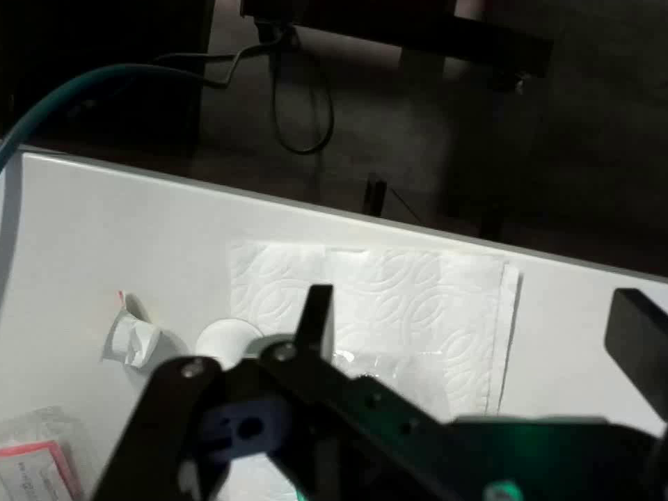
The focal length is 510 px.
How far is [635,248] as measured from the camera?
119.0cm

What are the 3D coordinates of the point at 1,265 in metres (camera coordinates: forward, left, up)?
(0.363, 0.223, -0.010)

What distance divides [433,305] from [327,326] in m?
0.251

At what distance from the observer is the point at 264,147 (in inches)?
46.73

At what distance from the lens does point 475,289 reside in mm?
374

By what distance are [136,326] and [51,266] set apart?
0.073 meters

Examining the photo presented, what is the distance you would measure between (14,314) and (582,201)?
3.786 feet

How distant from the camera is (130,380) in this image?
0.365 m

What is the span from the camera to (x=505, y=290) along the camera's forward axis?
1.227ft

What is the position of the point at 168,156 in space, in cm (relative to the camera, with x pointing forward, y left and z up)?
(115.9, 36.2, 20.8)

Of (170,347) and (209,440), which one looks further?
(170,347)

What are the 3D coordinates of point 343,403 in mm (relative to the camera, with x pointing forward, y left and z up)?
(91, -2, -27)

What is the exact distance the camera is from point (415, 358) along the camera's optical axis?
1.212ft

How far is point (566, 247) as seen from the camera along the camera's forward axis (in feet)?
3.923

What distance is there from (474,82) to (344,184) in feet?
1.222

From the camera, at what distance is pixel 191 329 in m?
0.373

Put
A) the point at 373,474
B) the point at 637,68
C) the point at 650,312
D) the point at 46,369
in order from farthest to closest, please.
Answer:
the point at 637,68
the point at 46,369
the point at 650,312
the point at 373,474

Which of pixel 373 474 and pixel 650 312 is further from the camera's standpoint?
pixel 650 312

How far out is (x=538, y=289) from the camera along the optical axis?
37.5cm

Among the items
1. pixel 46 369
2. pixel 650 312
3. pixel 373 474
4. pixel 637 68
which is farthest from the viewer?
pixel 637 68

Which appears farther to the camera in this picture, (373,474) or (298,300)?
(298,300)

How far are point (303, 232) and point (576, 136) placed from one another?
100.0cm

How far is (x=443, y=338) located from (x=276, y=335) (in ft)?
0.402
